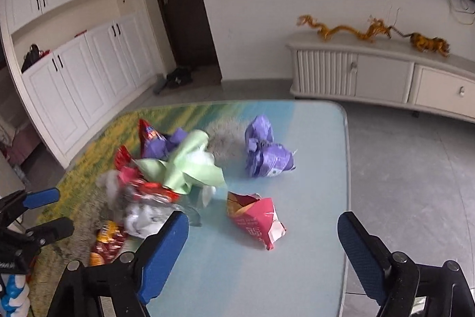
[INFO] grip width for the torn red packet: 0.040 metres
[INFO] more distant: the torn red packet or the white TV cabinet: The white TV cabinet
[INFO] spatial distance the white TV cabinet near [403, 80] to the purple wrapper near [266, 148]: 0.970 metres
[INFO] measured depth of the dark door: 1.673 metres
